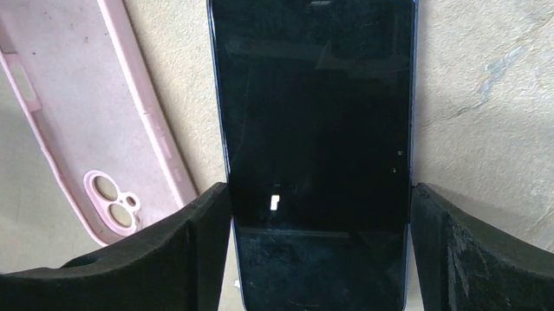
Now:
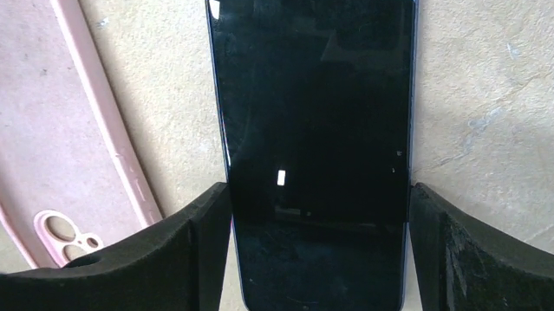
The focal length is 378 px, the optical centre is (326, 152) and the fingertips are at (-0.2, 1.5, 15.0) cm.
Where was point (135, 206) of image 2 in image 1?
[163, 164]
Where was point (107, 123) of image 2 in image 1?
[137, 86]
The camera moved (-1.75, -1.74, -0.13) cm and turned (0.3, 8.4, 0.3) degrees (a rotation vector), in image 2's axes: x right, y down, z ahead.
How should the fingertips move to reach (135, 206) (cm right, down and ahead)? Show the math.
Match in image 1: (163, 164)
Lens distortion: small
Corrected for the turn = (163, 164) rotated by (-0.3, -8.4, -0.3) degrees = (92, 168)
Shift in x = 92 − 135 = -43 px
Pixels from centre = 92 − 326 = -234 px
Depth = (focal length × move right − pixels from centre × move ahead) ÷ shift = (378 × (-1.75) − (-234) × (-0.13)) ÷ (-43) = (-661.5 − 30.42) ÷ (-43) = -691.92 ÷ (-43) = 16.1 cm
Right of the camera = (x − centre x) × depth ÷ focal length = (135 − 326) × 16.1 ÷ 378 = -8.1 cm
Down from the camera = (y − centre y) × depth ÷ focal length = (206 − 152) × 16.1 ÷ 378 = 2.3 cm
Offset = (right, down, depth) − fingertips = (-8.1, 2.3, 16.1) − (-0.2, 1.5, 15.0) = (-7.9, 0.8, 1.1) cm
If I closed now, would that point be between the fingertips? no
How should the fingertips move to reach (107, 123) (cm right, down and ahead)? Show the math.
Match in image 1: (137, 86)
Lens distortion: small
Corrected for the turn = (137, 86) rotated by (-0.3, -8.4, -0.3) degrees = (62, 83)
Shift in x = 62 − 107 = -45 px
Pixels from centre = 62 − 326 = -264 px
Depth = (focal length × move right − pixels from centre × move ahead) ÷ shift = (378 × (-1.75) − (-264) × (-0.13)) ÷ (-45) = (-661.5 − 34.32) ÷ (-45) = -695.82 ÷ (-45) = 15.5 cm
Right of the camera = (x − centre x) × depth ÷ focal length = (107 − 326) × 15.5 ÷ 378 = -9.0 cm
Down from the camera = (y − centre y) × depth ÷ focal length = (123 − 152) × 15.5 ÷ 378 = -1.2 cm
Offset = (right, down, depth) − fingertips = (-9.0, -1.2, 15.5) − (-0.2, 1.5, 15.0) = (-8.8, -2.7, 0.5) cm
If I closed now, would that point be between the fingertips? no
